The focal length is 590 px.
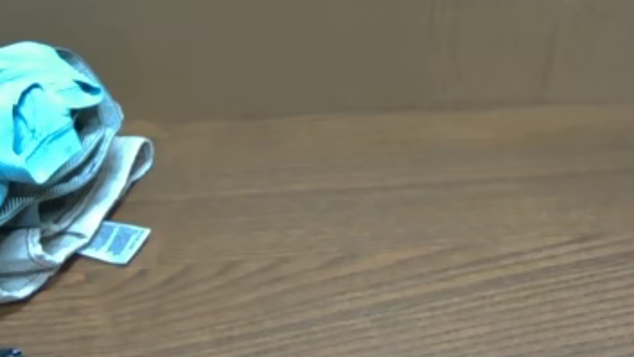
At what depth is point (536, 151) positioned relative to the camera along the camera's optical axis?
1.848 ft

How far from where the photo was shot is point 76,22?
21.39 inches

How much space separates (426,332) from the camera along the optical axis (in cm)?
34.8

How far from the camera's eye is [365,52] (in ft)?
1.986

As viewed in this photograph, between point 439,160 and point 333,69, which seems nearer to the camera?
point 439,160

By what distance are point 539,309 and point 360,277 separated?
115 mm

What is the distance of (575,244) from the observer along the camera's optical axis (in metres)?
0.429

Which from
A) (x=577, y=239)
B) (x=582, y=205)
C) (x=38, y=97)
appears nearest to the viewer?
(x=38, y=97)

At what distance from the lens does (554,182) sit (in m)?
0.511

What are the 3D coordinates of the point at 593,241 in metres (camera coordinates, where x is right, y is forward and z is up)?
(0.206, 0.435, -0.047)

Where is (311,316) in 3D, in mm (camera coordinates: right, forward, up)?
(-3, 358, -85)

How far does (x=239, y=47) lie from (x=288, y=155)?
0.125m

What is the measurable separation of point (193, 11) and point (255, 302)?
0.312m

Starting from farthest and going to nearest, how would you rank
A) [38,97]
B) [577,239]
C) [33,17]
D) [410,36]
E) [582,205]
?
[410,36], [33,17], [582,205], [577,239], [38,97]

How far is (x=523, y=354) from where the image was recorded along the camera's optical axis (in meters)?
0.334

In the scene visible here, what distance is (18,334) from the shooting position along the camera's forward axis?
336mm

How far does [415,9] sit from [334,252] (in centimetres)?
29.5

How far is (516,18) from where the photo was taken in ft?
2.006

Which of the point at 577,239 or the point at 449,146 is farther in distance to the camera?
the point at 449,146

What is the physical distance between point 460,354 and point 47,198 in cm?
26.8

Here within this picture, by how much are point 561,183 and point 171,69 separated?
15.06 inches

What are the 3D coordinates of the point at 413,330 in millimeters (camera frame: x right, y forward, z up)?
(58, 349, -91)
